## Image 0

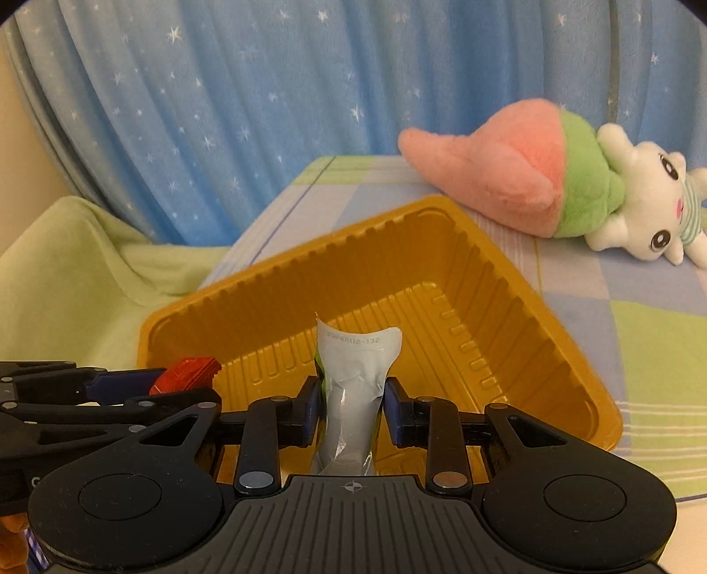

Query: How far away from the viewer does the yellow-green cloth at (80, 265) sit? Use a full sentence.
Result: The depth at the yellow-green cloth at (80, 265) is 76.5 centimetres.
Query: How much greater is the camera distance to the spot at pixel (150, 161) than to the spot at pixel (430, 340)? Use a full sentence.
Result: The depth gap between the spot at pixel (430, 340) and the farther spot at pixel (150, 161) is 47.5 centimetres.
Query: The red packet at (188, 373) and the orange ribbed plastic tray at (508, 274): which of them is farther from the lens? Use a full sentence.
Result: When the red packet at (188, 373) and the orange ribbed plastic tray at (508, 274) are compared by camera distance, the farther is the orange ribbed plastic tray.
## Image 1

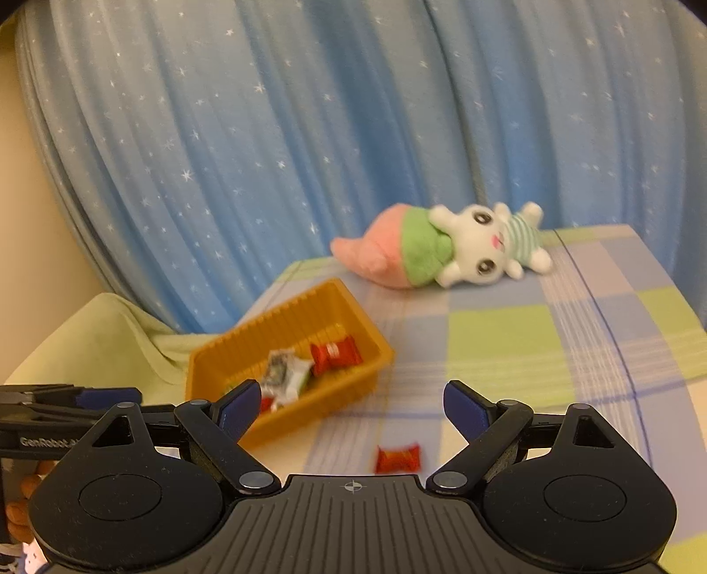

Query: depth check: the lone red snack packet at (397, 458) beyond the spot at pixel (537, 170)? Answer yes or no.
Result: No
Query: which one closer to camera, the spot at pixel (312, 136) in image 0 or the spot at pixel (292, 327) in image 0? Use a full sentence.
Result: Comparing the spot at pixel (312, 136) in image 0 and the spot at pixel (292, 327) in image 0, the smaller distance from the camera belongs to the spot at pixel (292, 327) in image 0.
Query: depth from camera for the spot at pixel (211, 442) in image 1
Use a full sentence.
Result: By my estimate, the spot at pixel (211, 442) in image 1 is 6.8 centimetres from the camera.
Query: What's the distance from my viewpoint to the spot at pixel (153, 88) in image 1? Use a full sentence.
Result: The spot at pixel (153, 88) in image 1 lies at roughly 64.1 centimetres from the camera.
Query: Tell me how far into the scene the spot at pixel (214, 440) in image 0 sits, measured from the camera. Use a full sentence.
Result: From where the picture was taken, the spot at pixel (214, 440) in image 0 is about 7.7 centimetres away.
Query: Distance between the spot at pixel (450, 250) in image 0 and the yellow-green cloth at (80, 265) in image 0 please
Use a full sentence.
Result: The distance of the spot at pixel (450, 250) in image 0 from the yellow-green cloth at (80, 265) in image 0 is about 106.9 centimetres.
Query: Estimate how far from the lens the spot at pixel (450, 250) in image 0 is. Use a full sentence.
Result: Relative to the camera, the spot at pixel (450, 250) in image 0 sits at a depth of 23.9 centimetres.
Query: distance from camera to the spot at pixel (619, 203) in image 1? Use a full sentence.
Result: From where the picture was taken, the spot at pixel (619, 203) in image 1 is about 50.3 centimetres away.
